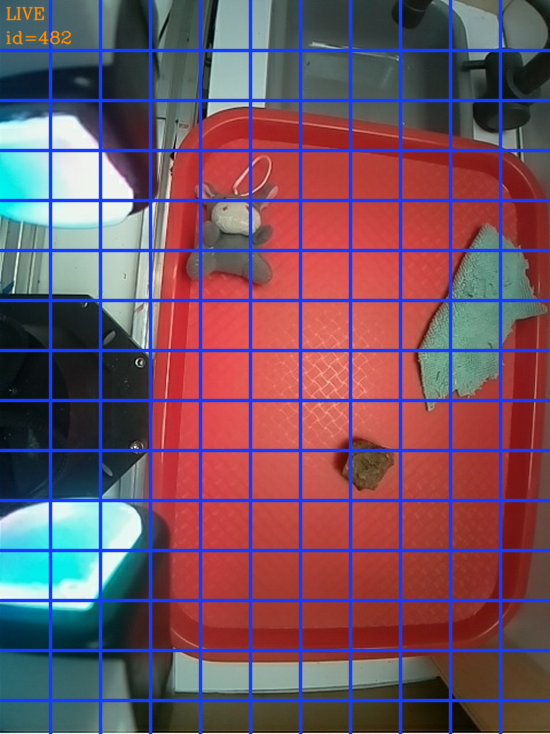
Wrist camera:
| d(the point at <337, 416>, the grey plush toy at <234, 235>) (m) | 0.156 |
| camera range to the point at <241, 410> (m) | 0.287 |
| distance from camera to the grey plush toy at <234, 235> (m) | 0.267 |
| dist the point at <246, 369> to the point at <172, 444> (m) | 0.078 |
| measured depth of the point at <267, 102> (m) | 0.309 |
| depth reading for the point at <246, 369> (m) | 0.288 |
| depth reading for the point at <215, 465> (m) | 0.284 |
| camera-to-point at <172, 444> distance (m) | 0.277 |
